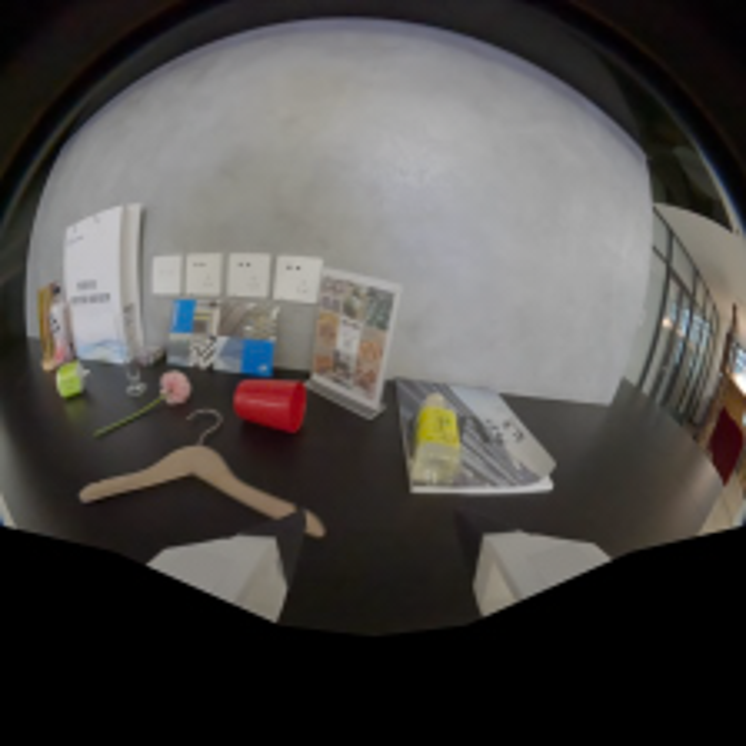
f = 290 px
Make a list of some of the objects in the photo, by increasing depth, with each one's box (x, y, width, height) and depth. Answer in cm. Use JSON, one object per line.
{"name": "wooden clothes hanger", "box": [80, 410, 246, 126], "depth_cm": 30.7}
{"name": "yellow bottle", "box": [413, 393, 47, 93], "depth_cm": 36.8}
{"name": "red plastic cup", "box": [233, 380, 73, 53], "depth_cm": 37.5}
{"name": "pink flower", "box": [160, 370, 30, 36], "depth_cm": 40.6}
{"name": "gray magazine", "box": [396, 380, 160, 113], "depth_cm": 41.7}
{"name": "white wall socket", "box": [150, 256, 33, 40], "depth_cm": 47.4}
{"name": "small wine glass", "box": [123, 350, 24, 46], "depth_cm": 47.9}
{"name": "white wall socket", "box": [186, 253, 37, 43], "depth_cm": 48.6}
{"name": "white wall socket", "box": [226, 253, 44, 43], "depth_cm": 49.8}
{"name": "white wall socket", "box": [273, 256, 50, 47], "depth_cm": 50.9}

